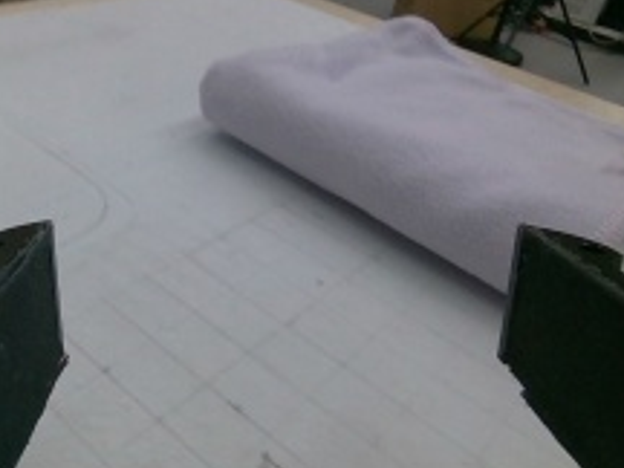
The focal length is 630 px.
Tell me if the towel at pixel (x=431, y=131) is beyond 50 centimeters from the camera.
Answer:
No
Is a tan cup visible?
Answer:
No
